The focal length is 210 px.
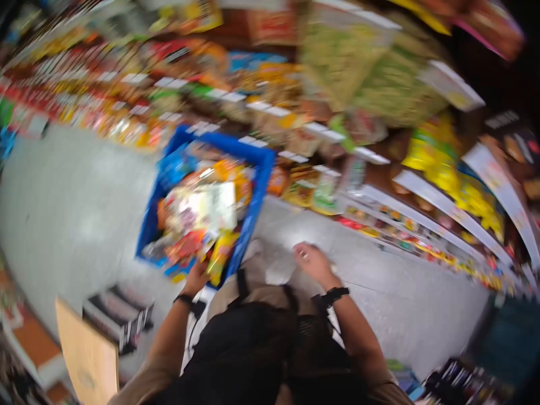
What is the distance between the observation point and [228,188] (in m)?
0.768

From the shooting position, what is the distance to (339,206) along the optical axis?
1.008 meters

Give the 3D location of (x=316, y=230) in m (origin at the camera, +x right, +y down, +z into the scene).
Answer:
(0.351, 0.211, 1.530)

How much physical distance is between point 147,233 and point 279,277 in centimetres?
101.5

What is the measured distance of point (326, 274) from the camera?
0.555 m

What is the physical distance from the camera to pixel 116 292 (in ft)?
4.354

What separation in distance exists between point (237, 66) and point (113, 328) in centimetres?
162.4

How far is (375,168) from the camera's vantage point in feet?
1.901

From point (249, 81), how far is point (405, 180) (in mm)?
552

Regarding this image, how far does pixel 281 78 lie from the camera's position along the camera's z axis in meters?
0.533

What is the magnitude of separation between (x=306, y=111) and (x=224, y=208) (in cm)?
45.6

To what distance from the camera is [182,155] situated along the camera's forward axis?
794 mm

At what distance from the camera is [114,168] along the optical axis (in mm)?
1442

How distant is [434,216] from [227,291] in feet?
2.336

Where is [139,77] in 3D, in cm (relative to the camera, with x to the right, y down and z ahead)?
(-33.3, -33.1, 39.1)

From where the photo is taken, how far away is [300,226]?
1589 millimetres

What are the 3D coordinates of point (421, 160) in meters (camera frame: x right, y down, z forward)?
(0.304, -0.085, 0.327)
